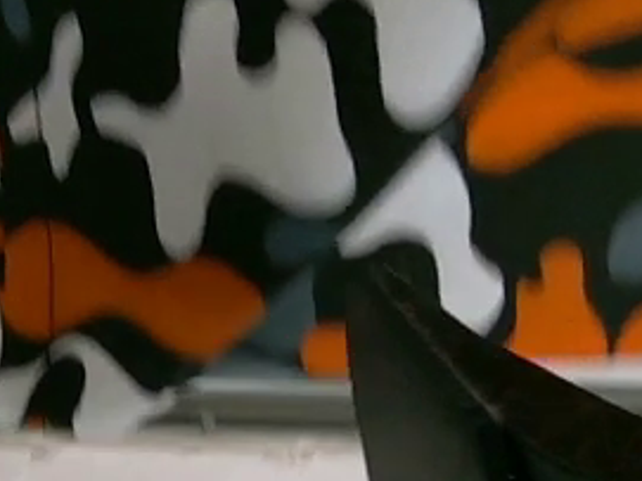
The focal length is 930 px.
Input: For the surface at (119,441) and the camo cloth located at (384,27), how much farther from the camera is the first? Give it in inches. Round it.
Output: 4 inches
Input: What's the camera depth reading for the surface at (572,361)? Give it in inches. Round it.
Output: 9 inches
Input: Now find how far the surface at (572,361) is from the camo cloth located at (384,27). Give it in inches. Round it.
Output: 4 inches
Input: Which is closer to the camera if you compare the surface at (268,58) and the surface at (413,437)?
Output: The surface at (413,437)
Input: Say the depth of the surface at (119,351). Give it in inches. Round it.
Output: 7 inches
